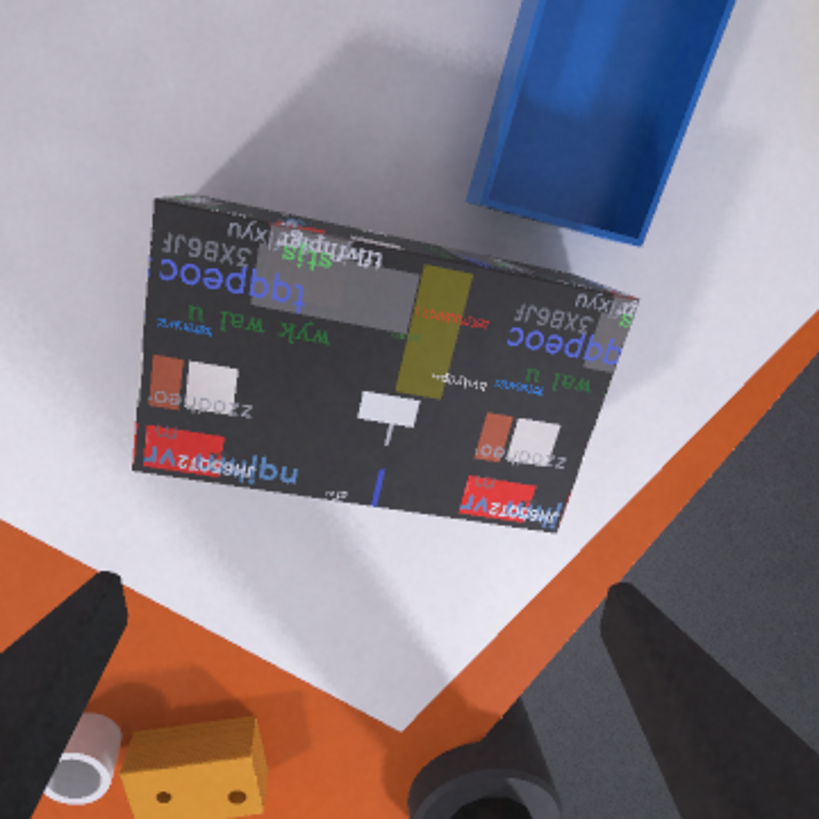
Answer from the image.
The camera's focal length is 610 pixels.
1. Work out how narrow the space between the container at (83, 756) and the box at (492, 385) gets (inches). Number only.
7
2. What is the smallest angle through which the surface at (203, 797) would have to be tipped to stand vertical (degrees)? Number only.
90
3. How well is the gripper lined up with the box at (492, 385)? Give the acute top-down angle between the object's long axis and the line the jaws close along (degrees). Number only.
10
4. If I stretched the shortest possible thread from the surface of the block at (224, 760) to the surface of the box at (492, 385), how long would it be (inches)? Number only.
7
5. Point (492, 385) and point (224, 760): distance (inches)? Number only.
10
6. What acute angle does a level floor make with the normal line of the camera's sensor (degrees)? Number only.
68
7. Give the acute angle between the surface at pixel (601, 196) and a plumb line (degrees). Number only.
90
